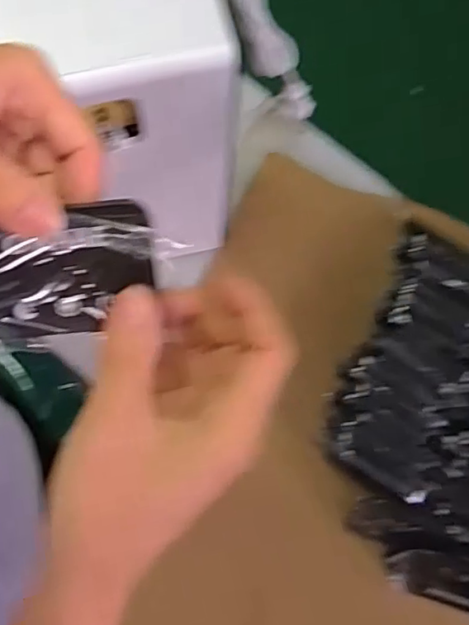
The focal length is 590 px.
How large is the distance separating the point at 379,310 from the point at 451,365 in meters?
0.081

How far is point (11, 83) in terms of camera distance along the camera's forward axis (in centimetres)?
22.6

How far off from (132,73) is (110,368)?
17.3cm

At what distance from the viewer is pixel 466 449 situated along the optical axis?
554 mm

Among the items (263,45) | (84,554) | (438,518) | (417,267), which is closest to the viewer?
(84,554)

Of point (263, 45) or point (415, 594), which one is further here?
point (415, 594)

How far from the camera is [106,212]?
9.61 inches

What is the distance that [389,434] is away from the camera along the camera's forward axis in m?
0.565

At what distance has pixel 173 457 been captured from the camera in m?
0.243

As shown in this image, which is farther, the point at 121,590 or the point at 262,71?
the point at 262,71

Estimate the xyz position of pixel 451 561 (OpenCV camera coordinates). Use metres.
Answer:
(0.176, 0.202, 0.544)

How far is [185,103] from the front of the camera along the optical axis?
346 millimetres

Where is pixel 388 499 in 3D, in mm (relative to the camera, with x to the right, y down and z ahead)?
(130, 157, 554)

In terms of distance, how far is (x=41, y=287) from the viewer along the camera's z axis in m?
0.255

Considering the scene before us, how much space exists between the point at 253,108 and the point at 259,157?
0.218ft

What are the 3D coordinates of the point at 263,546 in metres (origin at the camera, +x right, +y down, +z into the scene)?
(0.024, 0.217, 0.597)

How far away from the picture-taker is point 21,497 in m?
0.475

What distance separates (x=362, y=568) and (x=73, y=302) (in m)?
0.440

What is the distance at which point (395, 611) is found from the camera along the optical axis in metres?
0.569

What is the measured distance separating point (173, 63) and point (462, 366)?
40.0cm

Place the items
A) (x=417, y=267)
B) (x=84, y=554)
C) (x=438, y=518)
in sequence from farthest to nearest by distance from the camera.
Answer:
(x=417, y=267) > (x=438, y=518) > (x=84, y=554)

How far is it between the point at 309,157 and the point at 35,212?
487 mm
